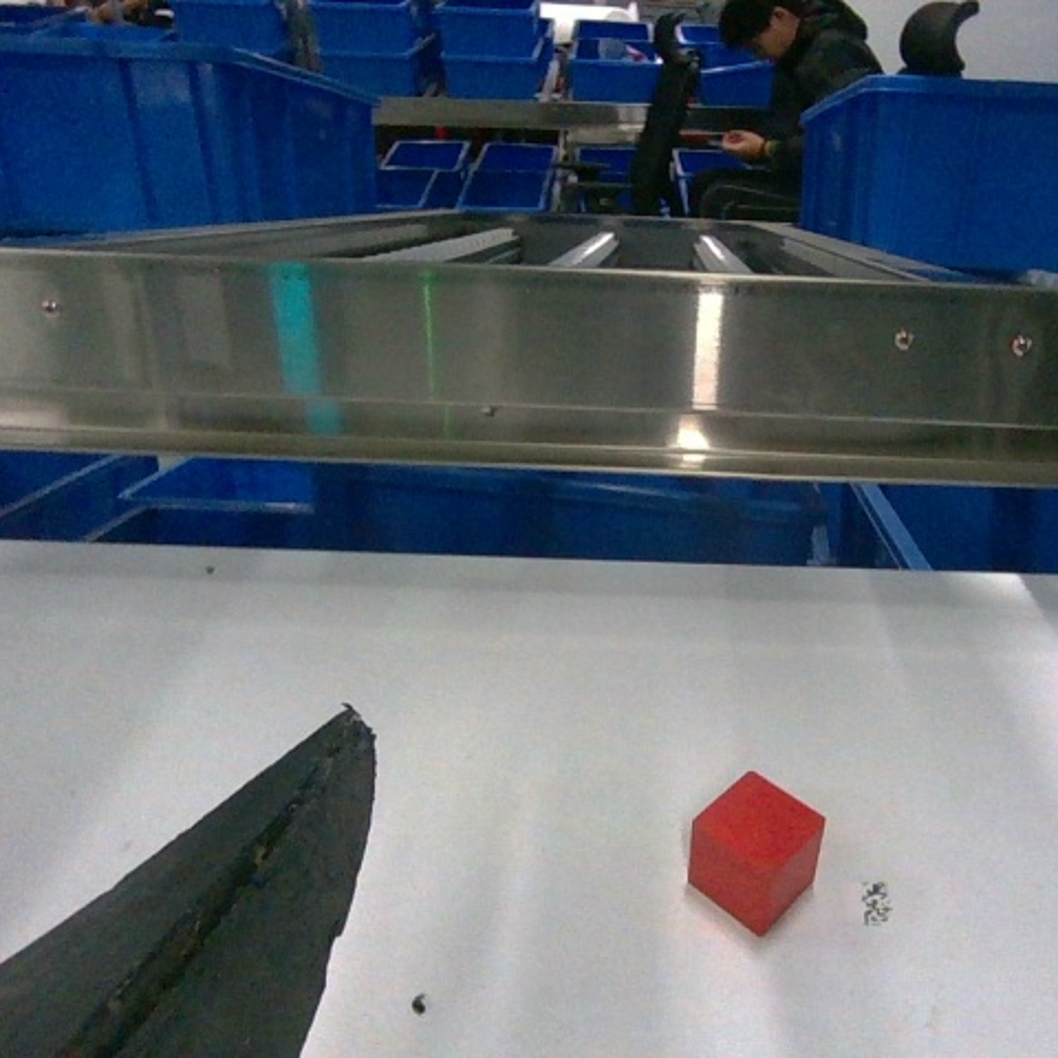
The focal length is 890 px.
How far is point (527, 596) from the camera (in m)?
0.503
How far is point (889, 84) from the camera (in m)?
0.849
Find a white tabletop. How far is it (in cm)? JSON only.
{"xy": [492, 706], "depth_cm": 42.5}
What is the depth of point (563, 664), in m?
0.453
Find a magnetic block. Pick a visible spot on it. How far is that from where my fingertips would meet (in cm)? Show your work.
Where the fingertips would meet: at (739, 746), depth ≈ 10.1 cm
Magnetic block: at (754, 851), depth ≈ 30.8 cm
Forward = object depth − fingertip depth = 30.8 − 10.1 = 20.7 cm
Right of the fingertips ≈ 2.4 cm
Down from the fingertips ≈ 8.4 cm
Distance = √(forward² + right² + down²) = √(20.7² + 2.4² + 8.4²) = 22.5 cm
